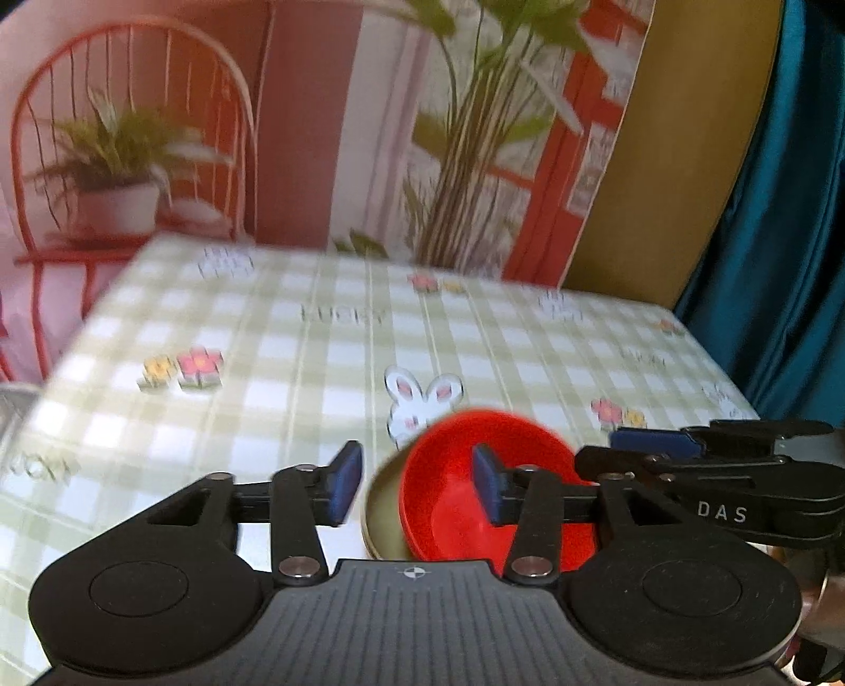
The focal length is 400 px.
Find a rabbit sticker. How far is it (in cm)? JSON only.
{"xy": [415, 408], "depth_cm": 34.5}
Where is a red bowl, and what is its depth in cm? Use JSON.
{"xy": [441, 513], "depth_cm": 23.1}
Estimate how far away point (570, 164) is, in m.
0.513
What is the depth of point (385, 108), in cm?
43.6
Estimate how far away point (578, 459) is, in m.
0.207
